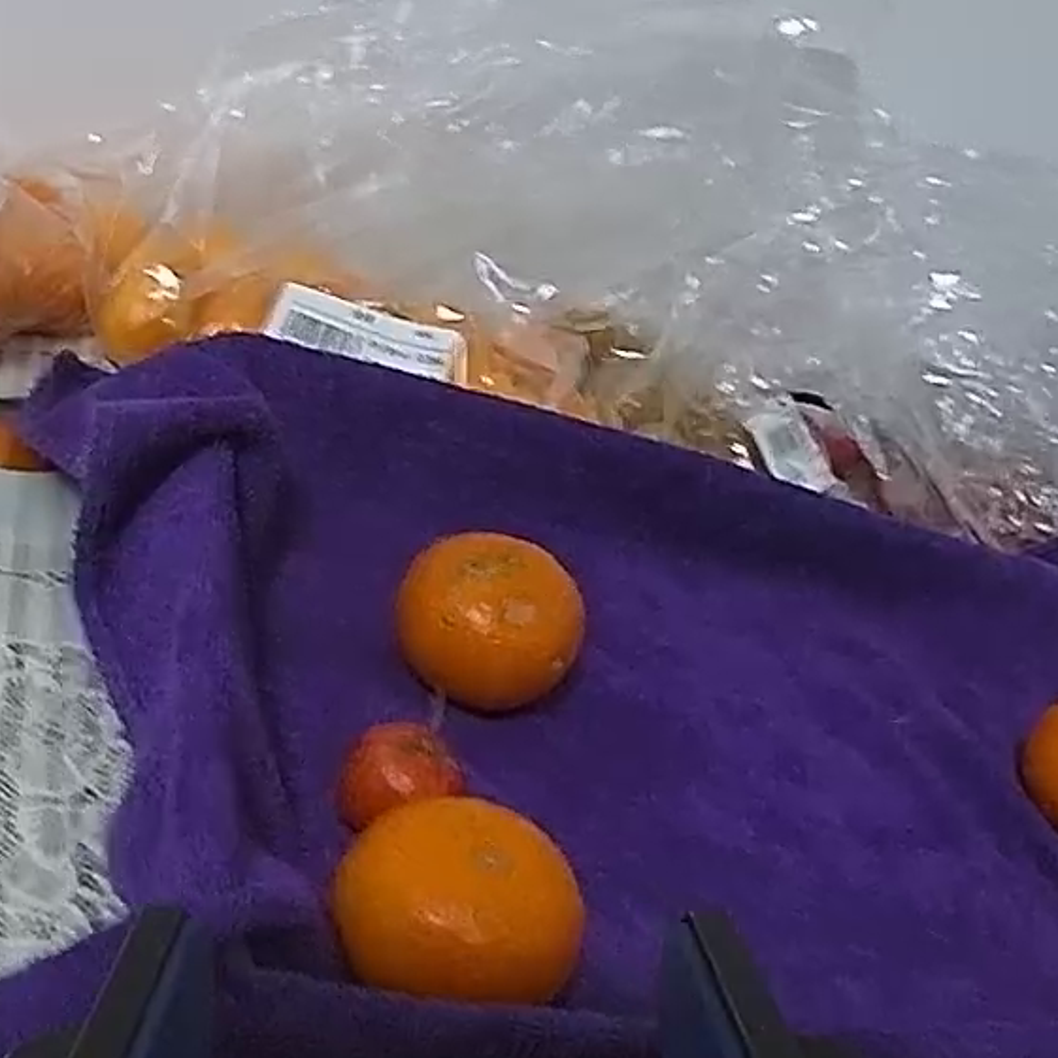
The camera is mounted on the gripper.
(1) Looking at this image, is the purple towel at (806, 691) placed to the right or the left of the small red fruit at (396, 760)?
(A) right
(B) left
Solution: A
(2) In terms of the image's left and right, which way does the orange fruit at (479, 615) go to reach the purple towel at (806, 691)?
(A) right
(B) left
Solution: A
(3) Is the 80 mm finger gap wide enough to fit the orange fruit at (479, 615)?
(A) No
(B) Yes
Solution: B
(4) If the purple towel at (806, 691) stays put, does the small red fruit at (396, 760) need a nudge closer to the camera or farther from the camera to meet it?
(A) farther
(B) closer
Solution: A
